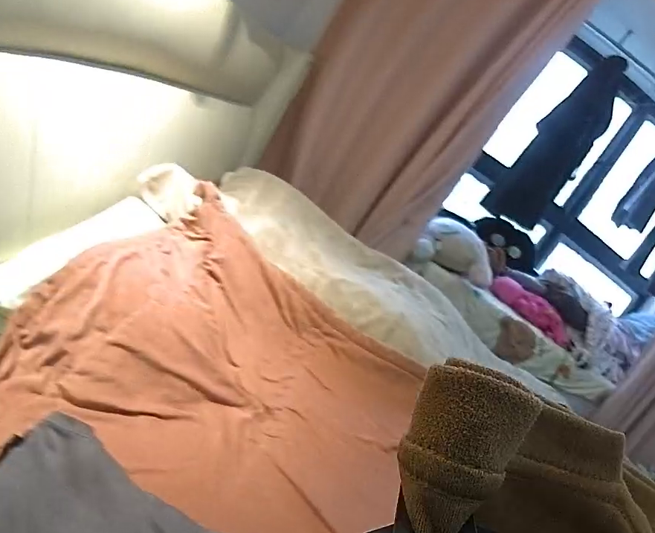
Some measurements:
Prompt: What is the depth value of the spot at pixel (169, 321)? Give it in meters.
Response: 0.730 m

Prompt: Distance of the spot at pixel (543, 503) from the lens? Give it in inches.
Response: 4.0 in

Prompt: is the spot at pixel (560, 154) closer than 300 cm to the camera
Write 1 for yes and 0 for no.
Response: 1

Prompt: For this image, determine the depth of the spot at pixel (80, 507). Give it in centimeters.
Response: 36.1 cm

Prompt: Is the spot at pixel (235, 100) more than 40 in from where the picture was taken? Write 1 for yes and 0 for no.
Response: 1

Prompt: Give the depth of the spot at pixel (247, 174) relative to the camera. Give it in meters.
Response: 1.472 m

